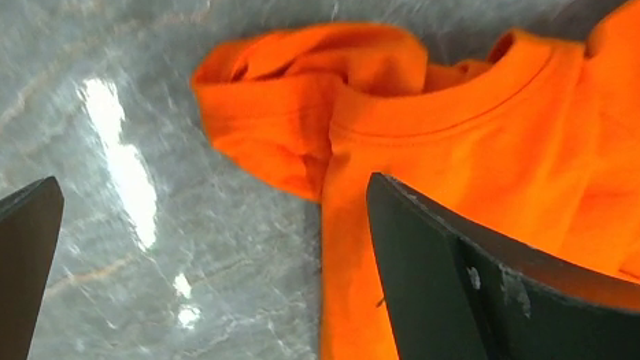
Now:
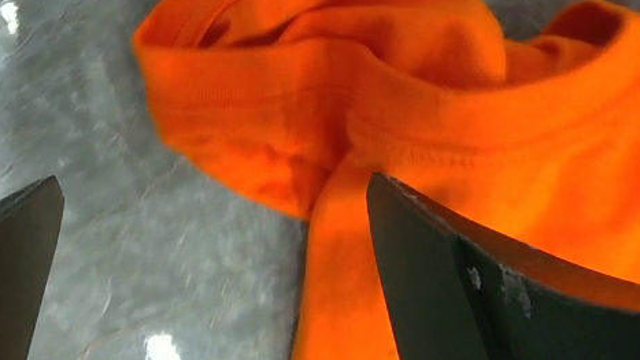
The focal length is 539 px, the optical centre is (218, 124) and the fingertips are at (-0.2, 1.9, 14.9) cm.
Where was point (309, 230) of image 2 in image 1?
[321, 210]
